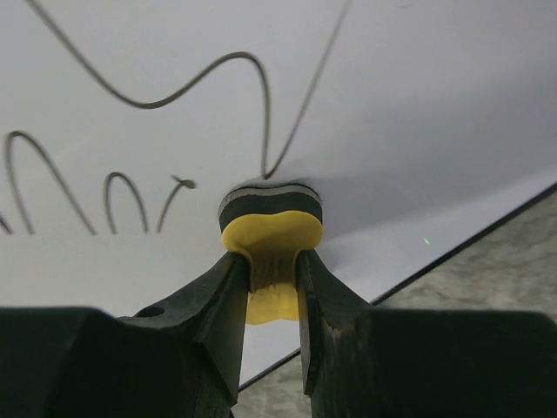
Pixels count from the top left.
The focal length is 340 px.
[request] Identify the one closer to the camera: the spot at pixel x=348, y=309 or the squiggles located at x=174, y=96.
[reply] The spot at pixel x=348, y=309
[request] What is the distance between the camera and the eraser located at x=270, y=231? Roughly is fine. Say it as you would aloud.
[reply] Five inches
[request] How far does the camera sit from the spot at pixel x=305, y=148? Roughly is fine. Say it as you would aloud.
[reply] Six inches
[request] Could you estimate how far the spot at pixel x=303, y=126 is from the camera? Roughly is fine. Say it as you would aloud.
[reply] Five inches
